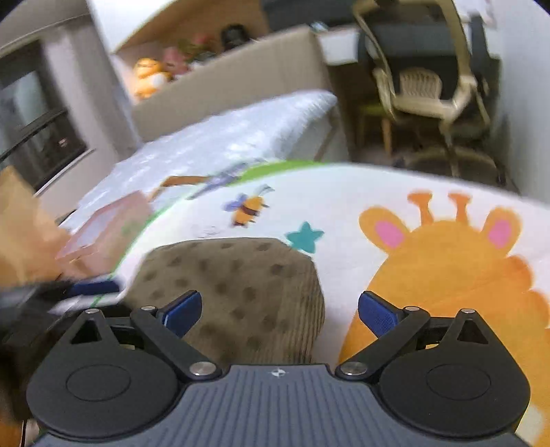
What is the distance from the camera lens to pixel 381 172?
31.7cm

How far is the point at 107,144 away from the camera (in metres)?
2.170

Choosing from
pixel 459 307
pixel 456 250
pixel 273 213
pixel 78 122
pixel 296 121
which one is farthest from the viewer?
pixel 78 122

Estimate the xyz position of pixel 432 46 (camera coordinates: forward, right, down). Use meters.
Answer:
(0.747, 0.681, -0.825)

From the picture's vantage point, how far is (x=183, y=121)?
1496mm

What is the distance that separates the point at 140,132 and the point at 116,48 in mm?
790

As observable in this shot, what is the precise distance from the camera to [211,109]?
1361 millimetres

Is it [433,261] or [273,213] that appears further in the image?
[273,213]

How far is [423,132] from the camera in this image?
133.9cm

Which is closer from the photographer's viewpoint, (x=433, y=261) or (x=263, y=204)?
(x=433, y=261)

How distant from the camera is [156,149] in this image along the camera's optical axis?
1.242 metres

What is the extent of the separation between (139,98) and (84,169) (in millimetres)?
1007

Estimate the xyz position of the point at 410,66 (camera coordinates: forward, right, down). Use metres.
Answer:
(0.804, 0.554, -0.700)

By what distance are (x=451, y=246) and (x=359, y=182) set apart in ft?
0.495

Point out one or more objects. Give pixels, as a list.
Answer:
- brown dotted garment [237, 275]

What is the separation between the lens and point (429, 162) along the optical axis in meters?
1.157

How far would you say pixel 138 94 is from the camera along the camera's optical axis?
1614 mm

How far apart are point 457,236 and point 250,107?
3.895 ft
